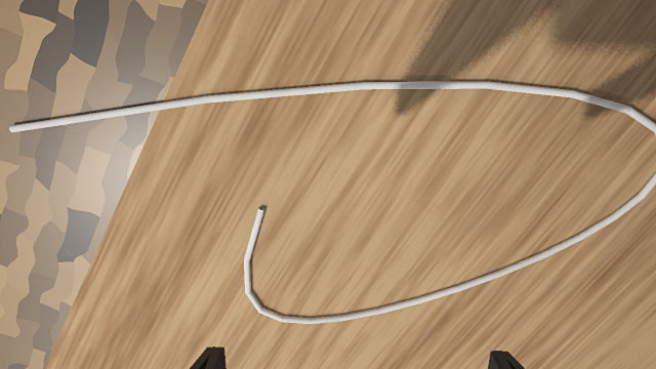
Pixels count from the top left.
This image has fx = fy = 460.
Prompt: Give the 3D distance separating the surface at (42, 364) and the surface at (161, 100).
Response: 16.6 cm.

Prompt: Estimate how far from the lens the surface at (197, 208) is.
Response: 21.0 cm.

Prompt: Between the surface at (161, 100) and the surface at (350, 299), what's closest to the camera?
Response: The surface at (161, 100).

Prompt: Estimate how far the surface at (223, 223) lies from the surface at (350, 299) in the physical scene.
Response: 7.2 cm.

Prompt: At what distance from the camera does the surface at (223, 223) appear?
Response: 21.3 cm.

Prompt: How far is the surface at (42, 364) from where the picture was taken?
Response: 24.8 cm.

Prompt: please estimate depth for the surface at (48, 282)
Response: 22.7 cm.

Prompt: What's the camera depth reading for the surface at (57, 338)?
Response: 24.1 cm.

